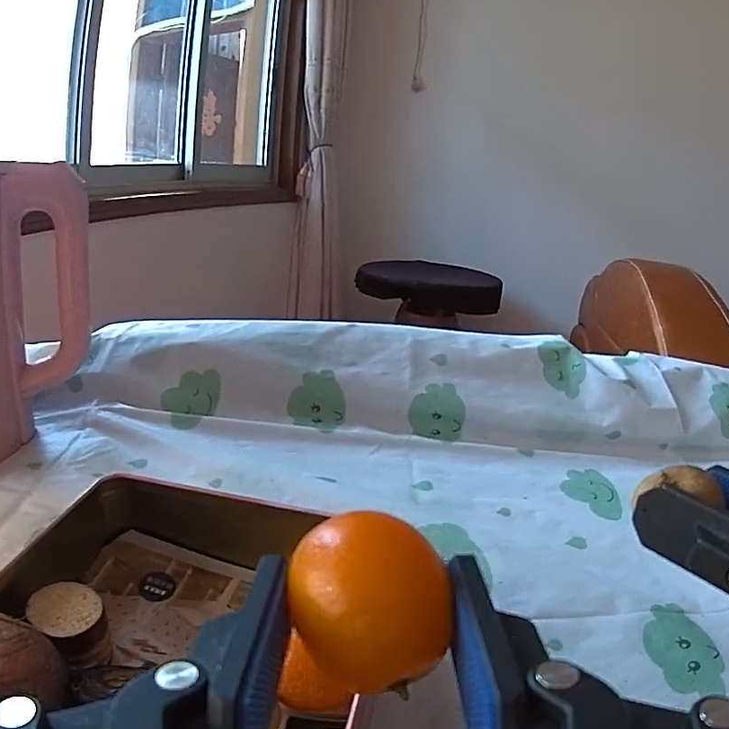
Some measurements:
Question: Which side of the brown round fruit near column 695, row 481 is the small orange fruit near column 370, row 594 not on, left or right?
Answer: right

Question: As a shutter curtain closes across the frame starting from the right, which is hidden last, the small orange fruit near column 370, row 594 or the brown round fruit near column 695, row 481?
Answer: the small orange fruit

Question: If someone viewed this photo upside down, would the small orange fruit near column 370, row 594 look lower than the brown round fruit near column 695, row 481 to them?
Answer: no

